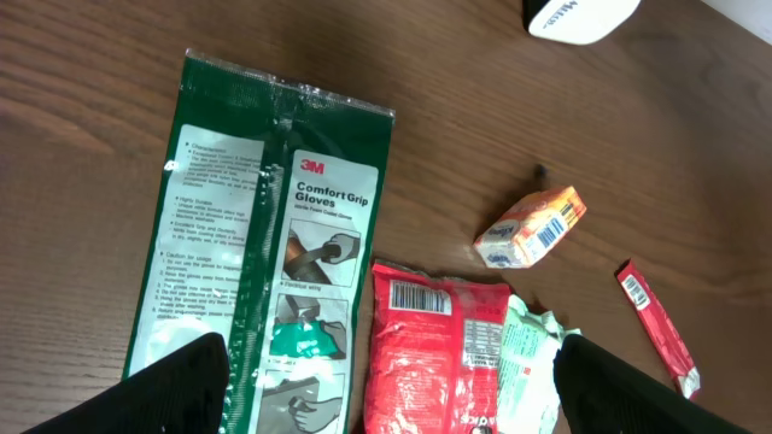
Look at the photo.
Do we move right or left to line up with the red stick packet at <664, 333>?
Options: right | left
right
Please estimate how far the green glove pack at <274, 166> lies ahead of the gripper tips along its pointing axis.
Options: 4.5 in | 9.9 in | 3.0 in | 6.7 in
6.7 in
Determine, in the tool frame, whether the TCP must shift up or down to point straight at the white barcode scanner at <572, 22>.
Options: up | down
up
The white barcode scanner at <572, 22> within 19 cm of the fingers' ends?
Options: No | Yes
No
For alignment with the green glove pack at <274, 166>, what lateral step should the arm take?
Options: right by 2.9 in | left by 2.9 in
left by 2.9 in
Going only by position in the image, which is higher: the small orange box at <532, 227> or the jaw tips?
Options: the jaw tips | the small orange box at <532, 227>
the small orange box at <532, 227>
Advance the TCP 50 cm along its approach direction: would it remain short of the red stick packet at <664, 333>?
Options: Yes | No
No
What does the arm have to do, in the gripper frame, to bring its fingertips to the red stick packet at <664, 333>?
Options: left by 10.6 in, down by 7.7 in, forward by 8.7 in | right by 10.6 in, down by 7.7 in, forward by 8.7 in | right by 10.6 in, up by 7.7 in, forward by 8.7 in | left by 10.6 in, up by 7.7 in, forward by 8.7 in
right by 10.6 in, down by 7.7 in, forward by 8.7 in
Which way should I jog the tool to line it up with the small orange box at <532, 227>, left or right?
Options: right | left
right
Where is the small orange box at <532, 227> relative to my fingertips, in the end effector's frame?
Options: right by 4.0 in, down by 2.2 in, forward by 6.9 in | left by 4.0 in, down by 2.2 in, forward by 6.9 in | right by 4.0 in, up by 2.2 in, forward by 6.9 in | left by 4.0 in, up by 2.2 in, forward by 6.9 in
right by 4.0 in, down by 2.2 in, forward by 6.9 in
